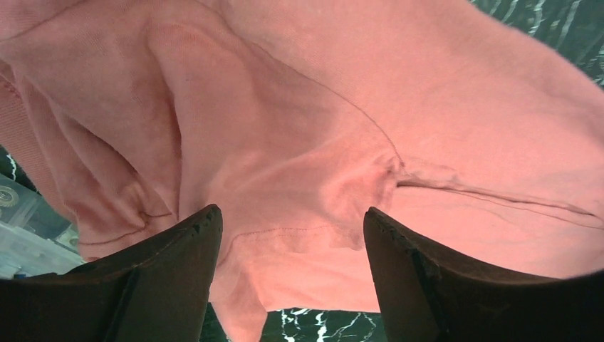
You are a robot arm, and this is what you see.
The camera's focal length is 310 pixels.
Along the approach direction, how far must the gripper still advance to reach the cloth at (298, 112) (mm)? Approximately 46 millimeters.
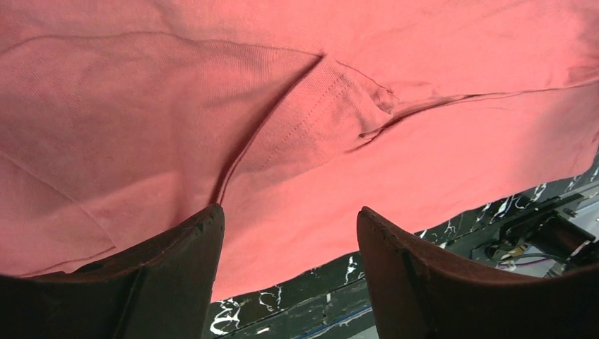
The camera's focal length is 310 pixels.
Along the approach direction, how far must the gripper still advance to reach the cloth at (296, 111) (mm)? Approximately 56 millimeters.
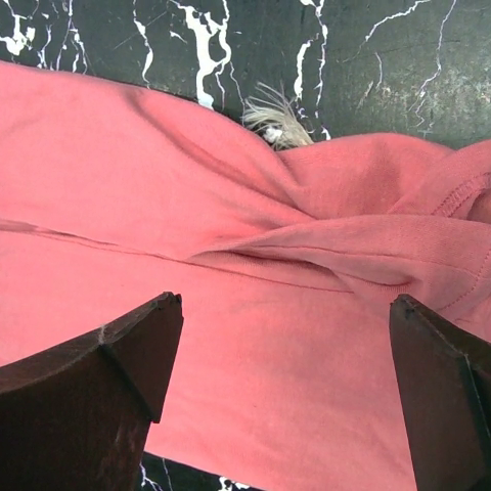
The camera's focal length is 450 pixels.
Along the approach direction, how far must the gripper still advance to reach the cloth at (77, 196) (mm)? Approximately 112 millimeters.
